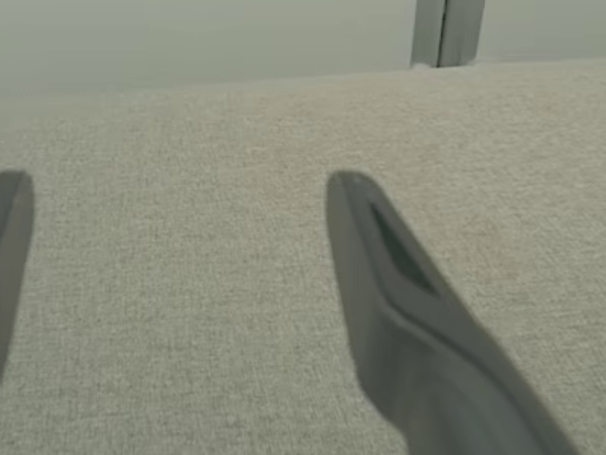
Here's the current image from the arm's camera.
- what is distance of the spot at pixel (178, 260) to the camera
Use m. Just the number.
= 0.327
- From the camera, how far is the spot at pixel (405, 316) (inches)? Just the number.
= 3.4
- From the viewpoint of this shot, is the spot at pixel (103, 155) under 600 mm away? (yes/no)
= yes
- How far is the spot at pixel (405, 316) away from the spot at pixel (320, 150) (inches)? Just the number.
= 12.9
